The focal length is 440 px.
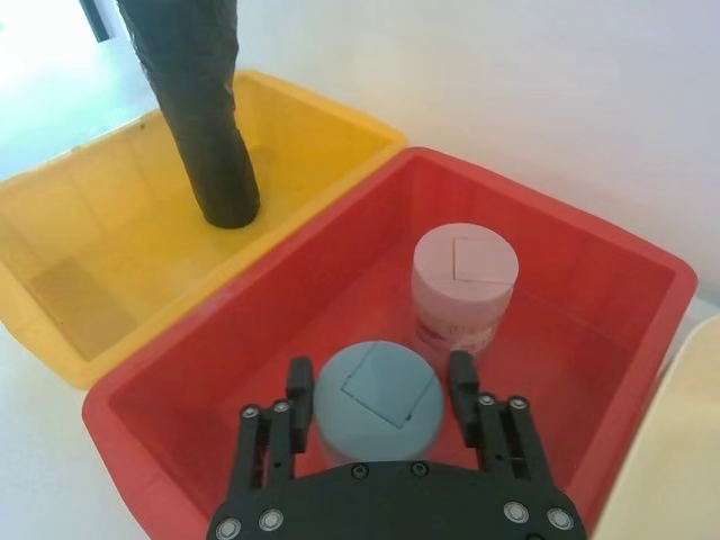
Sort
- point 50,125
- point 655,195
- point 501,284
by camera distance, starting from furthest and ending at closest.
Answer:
point 50,125 > point 655,195 > point 501,284

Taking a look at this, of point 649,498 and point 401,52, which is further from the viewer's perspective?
point 401,52

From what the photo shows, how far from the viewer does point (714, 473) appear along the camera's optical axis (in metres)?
0.204

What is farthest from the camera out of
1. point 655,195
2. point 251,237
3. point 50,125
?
point 50,125

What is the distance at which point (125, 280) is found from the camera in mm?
315

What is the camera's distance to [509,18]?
27.3 cm

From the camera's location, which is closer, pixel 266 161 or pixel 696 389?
pixel 696 389

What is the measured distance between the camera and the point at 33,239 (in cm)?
30.8

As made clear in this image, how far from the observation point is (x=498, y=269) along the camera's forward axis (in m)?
0.188

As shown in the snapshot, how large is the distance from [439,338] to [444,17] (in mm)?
221

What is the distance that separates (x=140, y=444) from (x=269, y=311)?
9.2 cm

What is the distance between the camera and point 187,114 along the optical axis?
0.849ft

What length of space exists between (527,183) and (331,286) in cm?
16.6

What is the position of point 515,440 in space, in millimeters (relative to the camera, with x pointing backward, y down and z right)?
(-134, 52, 48)

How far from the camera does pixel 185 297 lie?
0.685ft

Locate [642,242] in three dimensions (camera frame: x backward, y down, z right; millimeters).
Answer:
(-221, -14, 144)

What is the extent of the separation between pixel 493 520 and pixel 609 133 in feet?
0.855

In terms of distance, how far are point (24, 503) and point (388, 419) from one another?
0.199 metres

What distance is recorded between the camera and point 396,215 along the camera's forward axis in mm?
298

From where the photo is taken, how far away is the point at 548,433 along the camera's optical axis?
0.728 feet

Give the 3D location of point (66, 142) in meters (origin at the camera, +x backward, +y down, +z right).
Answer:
(-0.457, -0.134, -0.302)

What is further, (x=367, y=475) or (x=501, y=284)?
(x=501, y=284)

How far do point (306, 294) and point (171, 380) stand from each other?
0.286 ft
